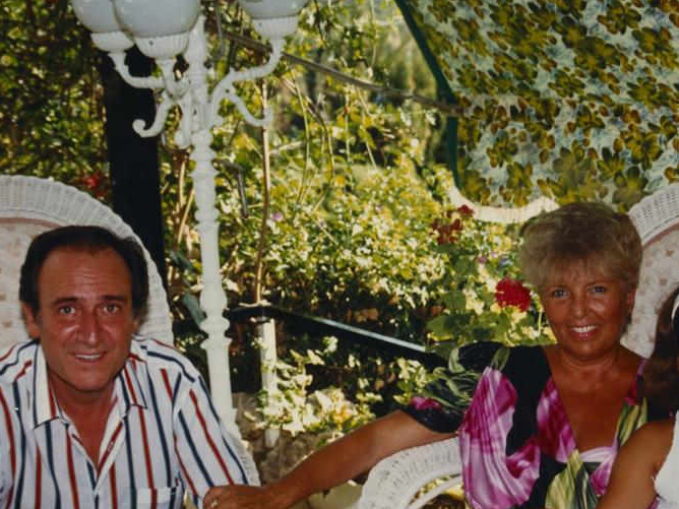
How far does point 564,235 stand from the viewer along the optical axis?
1.99 m

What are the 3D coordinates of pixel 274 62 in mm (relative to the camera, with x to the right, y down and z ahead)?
(-138, -413, 2382)

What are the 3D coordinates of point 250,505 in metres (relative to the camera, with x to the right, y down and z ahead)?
(-0.16, 0.45, 1.95)

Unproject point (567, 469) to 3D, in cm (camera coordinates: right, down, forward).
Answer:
(42, 39, 199)

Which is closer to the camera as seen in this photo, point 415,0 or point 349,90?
point 415,0

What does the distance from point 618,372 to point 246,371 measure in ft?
7.32

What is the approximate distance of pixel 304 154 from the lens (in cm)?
441

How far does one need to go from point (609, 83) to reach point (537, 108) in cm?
28

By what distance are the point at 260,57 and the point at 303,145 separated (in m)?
0.57

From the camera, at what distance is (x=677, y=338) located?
6.28 ft

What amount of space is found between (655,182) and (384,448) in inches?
46.1

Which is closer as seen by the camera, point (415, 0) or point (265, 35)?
point (265, 35)

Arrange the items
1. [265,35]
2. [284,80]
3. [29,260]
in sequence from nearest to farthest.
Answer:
[29,260], [265,35], [284,80]

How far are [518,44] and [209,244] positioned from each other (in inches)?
44.8

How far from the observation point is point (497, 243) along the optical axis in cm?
376

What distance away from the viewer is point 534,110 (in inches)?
123

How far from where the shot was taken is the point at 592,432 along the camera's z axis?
2003 mm

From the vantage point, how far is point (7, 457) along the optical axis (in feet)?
6.25

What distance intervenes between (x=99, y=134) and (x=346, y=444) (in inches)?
66.6

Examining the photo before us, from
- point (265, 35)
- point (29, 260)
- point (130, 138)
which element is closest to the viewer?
point (29, 260)

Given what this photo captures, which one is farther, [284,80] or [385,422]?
[284,80]

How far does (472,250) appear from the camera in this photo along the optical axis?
359 centimetres

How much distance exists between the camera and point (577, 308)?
1971 mm
